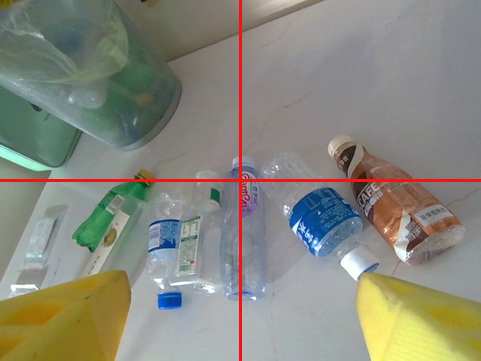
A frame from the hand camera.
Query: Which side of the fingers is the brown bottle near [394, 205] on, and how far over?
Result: right 137mm
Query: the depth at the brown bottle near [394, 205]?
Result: 263mm
